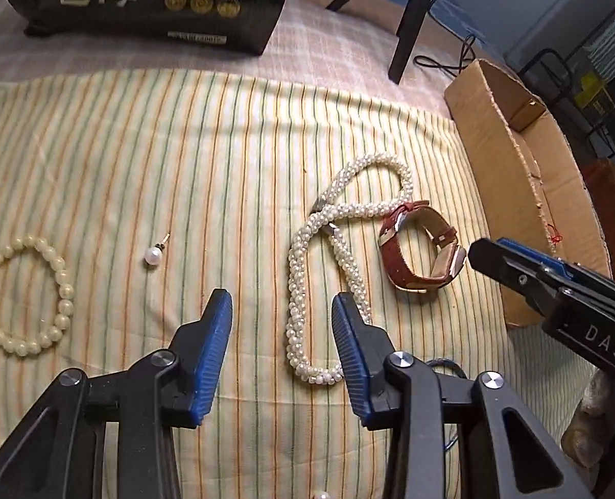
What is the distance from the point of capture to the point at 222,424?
13.0 centimetres

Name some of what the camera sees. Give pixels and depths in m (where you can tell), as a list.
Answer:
- white pearl necklace (344,214)
- brown-strapped watch (421,250): 0.207 m
- pearl bracelet (23,295)
- striped cloth (99,151): 0.143 m

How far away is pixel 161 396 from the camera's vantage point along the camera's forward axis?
6.3cm

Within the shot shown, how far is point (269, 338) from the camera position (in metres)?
0.152

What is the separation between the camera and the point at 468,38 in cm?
48.9

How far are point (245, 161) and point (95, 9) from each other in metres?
0.175

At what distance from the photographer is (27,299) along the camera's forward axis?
0.351 ft

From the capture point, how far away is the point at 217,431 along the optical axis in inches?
5.04

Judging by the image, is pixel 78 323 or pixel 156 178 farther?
pixel 156 178

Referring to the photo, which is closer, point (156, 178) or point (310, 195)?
point (156, 178)

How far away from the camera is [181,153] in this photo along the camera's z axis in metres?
0.162

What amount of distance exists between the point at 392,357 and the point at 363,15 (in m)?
0.400

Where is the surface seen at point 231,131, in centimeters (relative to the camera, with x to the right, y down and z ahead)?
(-4.6, -7.2, 17.9)

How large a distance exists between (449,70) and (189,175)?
1.176 ft

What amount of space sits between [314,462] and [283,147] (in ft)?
0.608

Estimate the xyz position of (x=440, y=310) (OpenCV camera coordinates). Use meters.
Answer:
(0.090, 0.042, 0.196)

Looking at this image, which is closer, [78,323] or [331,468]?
[78,323]

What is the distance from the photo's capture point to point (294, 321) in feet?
0.517
